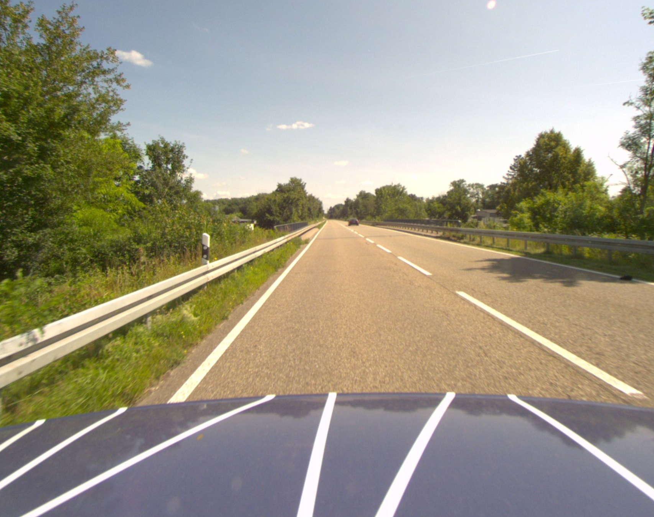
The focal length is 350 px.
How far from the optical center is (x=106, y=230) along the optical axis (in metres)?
12.6

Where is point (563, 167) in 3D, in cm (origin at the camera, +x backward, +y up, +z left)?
(-2908, 791, -2050)

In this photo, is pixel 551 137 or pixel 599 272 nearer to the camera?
pixel 599 272

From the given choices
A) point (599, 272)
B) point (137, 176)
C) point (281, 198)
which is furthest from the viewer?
point (281, 198)

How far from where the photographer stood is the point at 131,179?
20.3 m

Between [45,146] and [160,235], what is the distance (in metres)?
4.69

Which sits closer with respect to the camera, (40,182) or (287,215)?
(40,182)

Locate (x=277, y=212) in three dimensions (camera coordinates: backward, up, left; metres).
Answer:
(-56.73, 7.75, 8.00)

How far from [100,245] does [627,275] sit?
15987 mm

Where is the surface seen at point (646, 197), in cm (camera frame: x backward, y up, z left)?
(-1716, 314, -1622)

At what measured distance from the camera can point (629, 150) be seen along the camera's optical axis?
18.4 meters

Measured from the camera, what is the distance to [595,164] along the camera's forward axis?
27.9 m

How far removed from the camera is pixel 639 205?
58.7 ft

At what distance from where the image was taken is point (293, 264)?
1287 centimetres

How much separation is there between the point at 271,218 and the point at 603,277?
5001 centimetres

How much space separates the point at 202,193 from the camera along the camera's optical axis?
21008 mm

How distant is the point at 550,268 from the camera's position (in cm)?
1024

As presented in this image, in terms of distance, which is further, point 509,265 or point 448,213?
point 448,213

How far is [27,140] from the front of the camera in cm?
720

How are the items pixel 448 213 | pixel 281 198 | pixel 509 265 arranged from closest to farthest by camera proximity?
pixel 509 265
pixel 448 213
pixel 281 198

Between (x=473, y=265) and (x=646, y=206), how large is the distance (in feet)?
43.2

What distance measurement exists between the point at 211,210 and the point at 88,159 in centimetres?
1356

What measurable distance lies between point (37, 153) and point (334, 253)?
11209 millimetres
